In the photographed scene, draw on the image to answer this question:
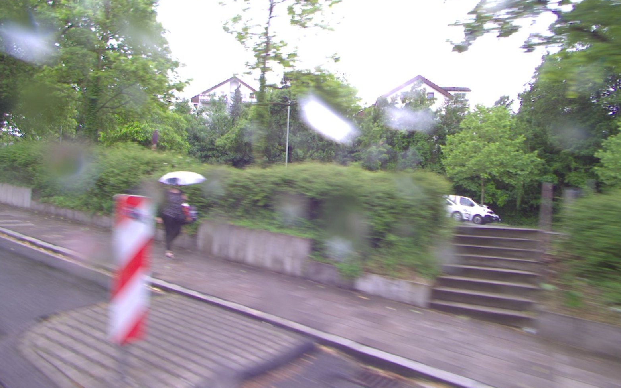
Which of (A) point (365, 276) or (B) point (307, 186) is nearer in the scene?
(A) point (365, 276)

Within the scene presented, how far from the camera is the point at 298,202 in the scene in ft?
26.4

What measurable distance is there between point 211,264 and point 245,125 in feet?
106

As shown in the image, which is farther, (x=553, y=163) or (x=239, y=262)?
(x=553, y=163)

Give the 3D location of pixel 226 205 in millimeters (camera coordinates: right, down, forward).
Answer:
(-1919, 268, 8985)

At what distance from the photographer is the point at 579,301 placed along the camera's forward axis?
553cm

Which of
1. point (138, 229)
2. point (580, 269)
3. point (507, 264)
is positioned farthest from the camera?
point (507, 264)

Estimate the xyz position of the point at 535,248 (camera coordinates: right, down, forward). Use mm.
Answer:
(4042, 943, 7104)

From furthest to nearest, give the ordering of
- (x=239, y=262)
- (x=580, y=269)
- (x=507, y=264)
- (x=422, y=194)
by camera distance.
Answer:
(x=239, y=262) > (x=422, y=194) > (x=507, y=264) > (x=580, y=269)

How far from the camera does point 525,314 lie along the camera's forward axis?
5768mm

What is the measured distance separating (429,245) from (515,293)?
1.67 metres

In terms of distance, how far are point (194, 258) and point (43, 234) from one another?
157 inches

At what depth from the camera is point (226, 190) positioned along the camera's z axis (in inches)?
369

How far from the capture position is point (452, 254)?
729 cm

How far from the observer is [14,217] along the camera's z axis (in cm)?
1153

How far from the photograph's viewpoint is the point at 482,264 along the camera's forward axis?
22.8 ft

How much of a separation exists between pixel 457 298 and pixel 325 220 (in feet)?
9.28

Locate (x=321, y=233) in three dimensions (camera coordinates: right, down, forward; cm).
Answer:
(21, 74, 766)

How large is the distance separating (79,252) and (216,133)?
56577 mm

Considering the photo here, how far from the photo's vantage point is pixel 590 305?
5.51 meters

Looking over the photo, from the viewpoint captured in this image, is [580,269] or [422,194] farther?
[422,194]

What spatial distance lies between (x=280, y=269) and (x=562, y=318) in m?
4.60

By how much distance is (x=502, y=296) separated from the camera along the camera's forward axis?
615 cm
